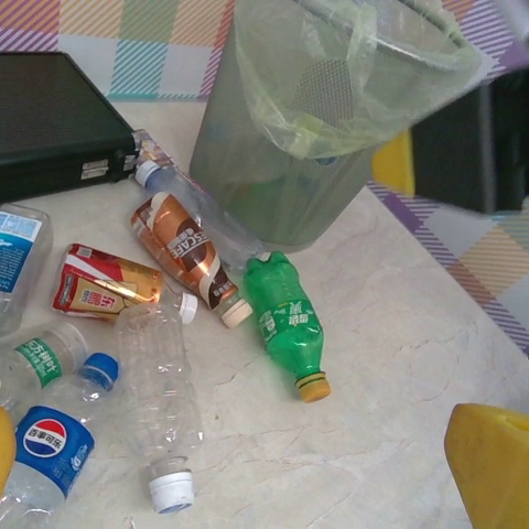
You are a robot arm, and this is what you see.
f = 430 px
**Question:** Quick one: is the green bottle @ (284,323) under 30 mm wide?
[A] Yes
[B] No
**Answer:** [B] No

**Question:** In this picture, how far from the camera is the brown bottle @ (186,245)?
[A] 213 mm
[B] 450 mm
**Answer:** [B] 450 mm

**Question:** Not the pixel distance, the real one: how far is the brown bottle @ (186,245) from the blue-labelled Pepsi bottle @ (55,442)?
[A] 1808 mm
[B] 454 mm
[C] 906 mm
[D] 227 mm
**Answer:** [D] 227 mm

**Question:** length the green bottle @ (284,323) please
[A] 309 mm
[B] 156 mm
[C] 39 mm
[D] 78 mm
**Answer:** [B] 156 mm

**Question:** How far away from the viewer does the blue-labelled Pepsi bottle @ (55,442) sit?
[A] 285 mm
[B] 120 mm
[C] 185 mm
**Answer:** [A] 285 mm

